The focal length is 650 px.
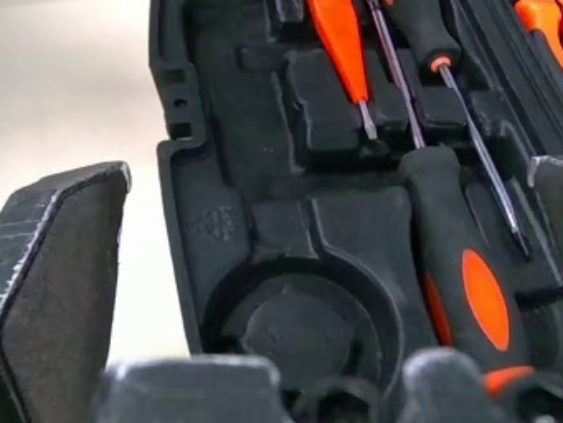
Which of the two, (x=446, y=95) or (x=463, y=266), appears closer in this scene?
(x=463, y=266)

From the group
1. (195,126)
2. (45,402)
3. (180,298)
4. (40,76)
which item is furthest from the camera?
(40,76)

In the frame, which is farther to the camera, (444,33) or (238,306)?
(444,33)

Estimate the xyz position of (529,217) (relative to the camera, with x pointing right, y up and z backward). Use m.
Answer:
(0.087, -0.002, -0.232)

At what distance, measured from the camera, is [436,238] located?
215 millimetres

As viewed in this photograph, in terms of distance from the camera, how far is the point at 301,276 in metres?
0.21

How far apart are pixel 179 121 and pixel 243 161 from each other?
0.098 ft

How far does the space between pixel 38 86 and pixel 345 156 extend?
5.03 inches

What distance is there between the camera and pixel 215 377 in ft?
0.17

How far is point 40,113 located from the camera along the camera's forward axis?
25.8 cm

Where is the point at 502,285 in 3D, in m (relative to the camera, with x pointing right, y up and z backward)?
(0.069, -0.023, -0.206)

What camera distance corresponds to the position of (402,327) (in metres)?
0.20

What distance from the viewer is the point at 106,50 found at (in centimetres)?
28.0

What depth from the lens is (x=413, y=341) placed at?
0.19 metres

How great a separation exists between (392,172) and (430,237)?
0.04m

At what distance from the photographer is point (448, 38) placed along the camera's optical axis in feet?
0.89

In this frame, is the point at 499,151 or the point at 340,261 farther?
the point at 499,151

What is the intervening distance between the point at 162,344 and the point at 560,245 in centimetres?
14.3

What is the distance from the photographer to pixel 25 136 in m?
0.25

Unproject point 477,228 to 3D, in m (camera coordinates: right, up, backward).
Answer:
(0.066, -0.006, -0.220)

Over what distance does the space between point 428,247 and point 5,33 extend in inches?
7.86

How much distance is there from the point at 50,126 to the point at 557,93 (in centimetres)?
19.8

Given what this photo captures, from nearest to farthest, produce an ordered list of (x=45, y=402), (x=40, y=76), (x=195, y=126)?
(x=45, y=402), (x=195, y=126), (x=40, y=76)
